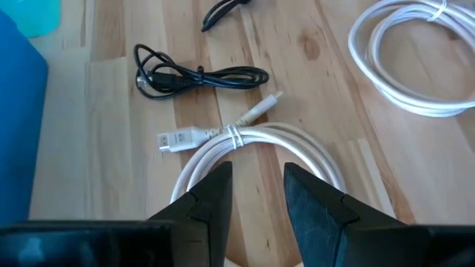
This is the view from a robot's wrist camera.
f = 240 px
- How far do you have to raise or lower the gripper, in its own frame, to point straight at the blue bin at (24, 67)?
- up: 40 mm
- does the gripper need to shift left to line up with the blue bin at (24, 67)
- yes
